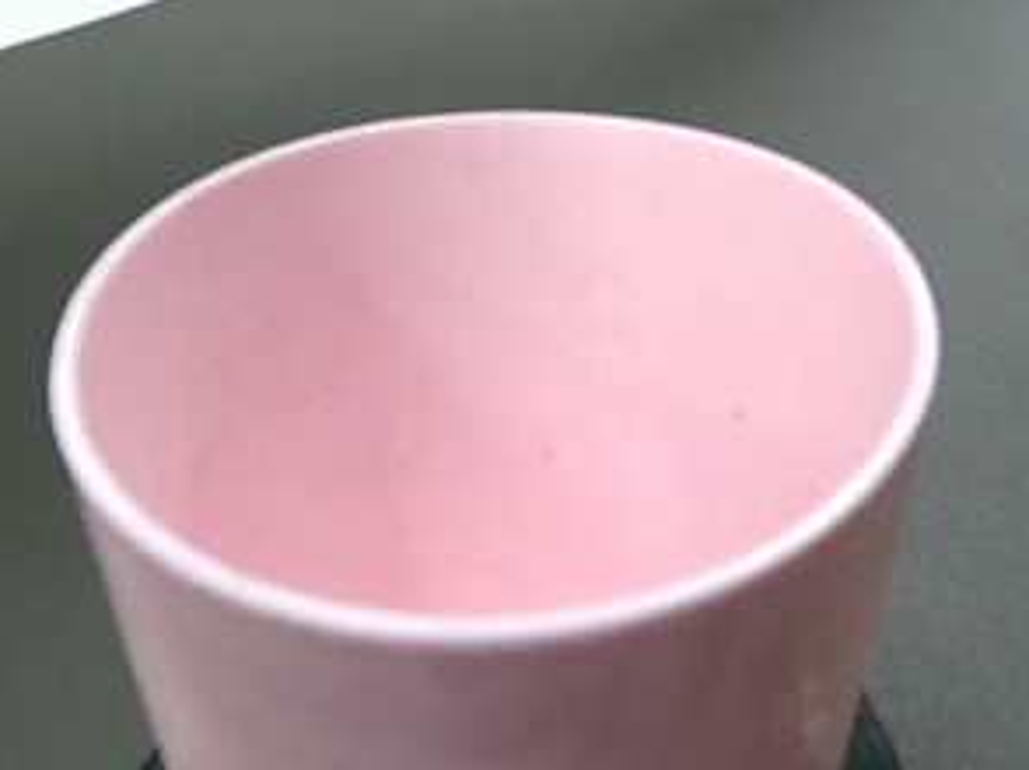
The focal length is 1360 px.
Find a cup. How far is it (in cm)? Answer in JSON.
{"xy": [484, 432], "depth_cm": 15.1}
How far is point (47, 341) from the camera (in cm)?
26.4
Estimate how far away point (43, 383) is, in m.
0.251
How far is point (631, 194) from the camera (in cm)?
14.0
